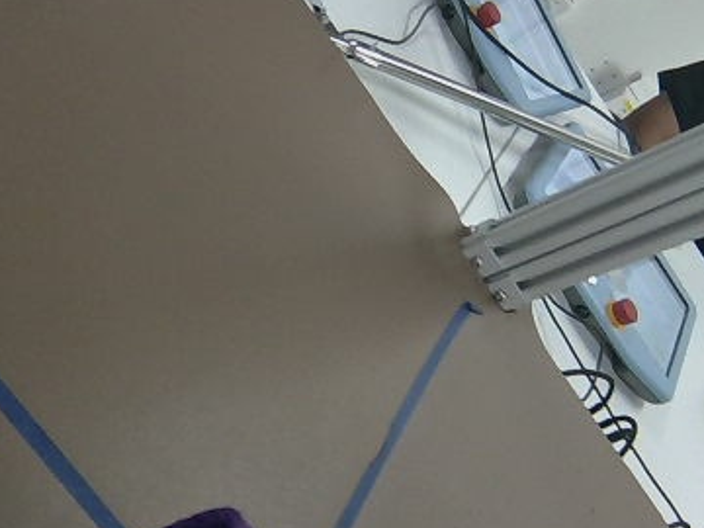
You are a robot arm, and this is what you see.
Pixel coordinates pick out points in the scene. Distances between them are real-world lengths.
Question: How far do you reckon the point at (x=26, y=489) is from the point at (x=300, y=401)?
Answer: approximately 7.2 in

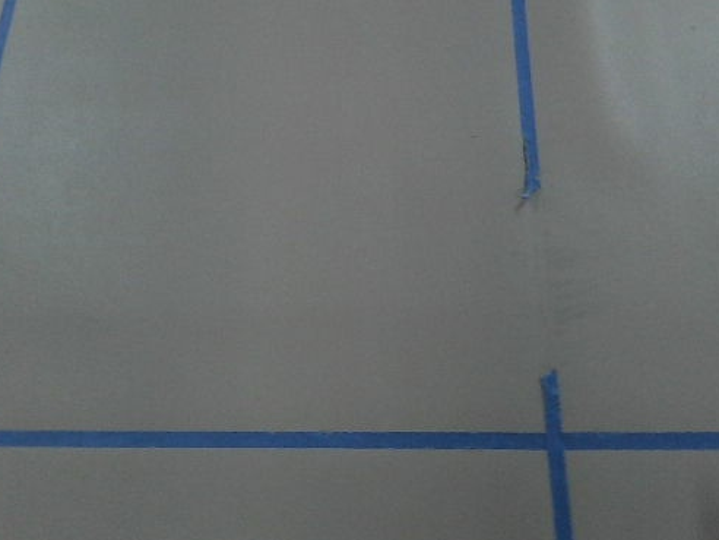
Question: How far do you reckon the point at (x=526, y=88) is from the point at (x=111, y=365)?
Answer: approximately 13.2 in

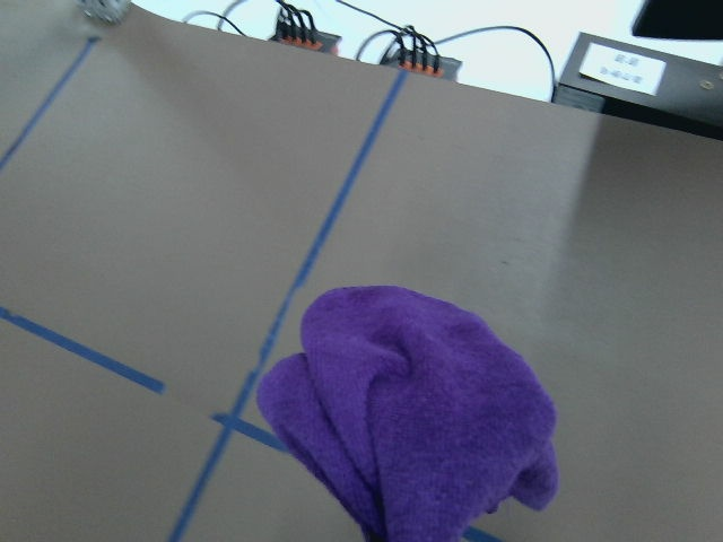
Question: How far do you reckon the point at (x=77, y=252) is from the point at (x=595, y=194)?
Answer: approximately 20.2 in

